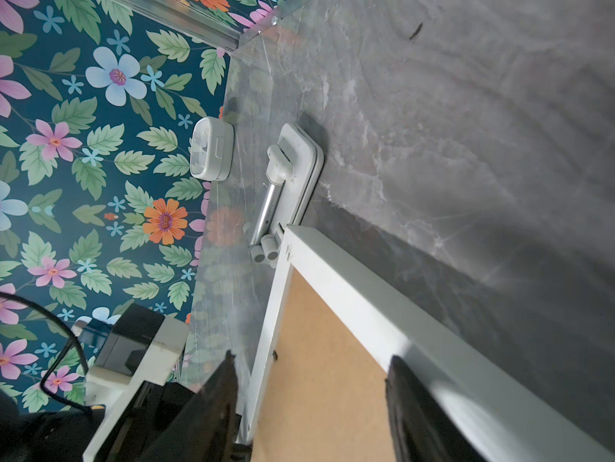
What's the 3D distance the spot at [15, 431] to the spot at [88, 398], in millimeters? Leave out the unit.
51
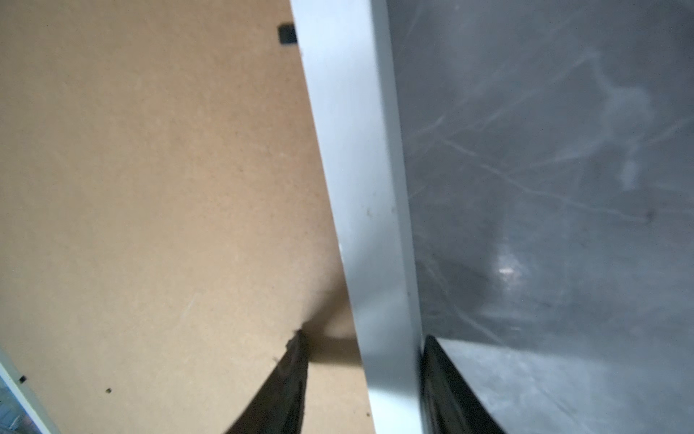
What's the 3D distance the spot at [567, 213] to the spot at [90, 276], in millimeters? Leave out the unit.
211
